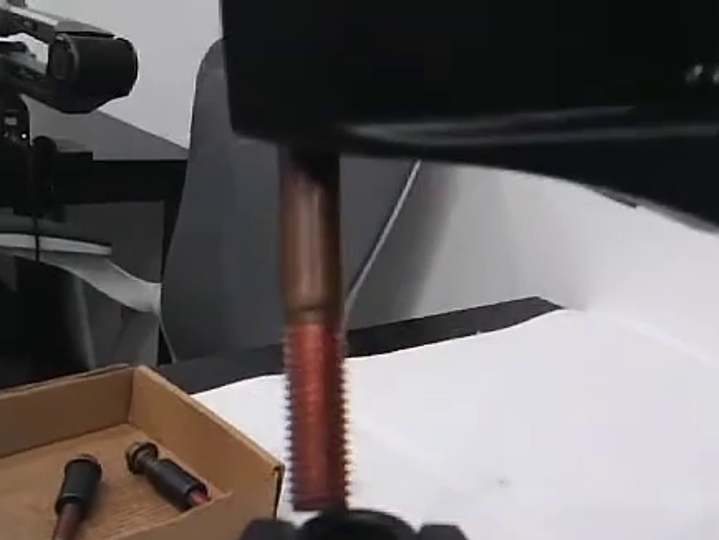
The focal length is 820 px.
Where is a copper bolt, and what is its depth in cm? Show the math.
Pixel: (308, 206)
Opposite edges: (307, 152), (317, 508)
Span in pixels = sqrt((317 - 307)^2 + (508 - 152)^2) = 356 px
True span: about 4.9 cm
Distance from the camera = focal length * true span / span in pixels = 820 * 4.9 / 356 = 11.3 cm
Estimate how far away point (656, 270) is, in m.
0.788
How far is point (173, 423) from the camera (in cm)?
50.2
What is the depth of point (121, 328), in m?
1.860
